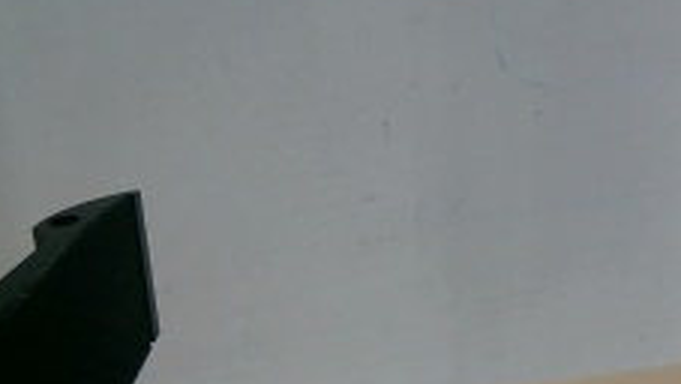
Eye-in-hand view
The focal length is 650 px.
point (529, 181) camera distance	38 cm
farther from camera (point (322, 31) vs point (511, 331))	point (511, 331)
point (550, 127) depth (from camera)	37 cm
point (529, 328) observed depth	42 cm
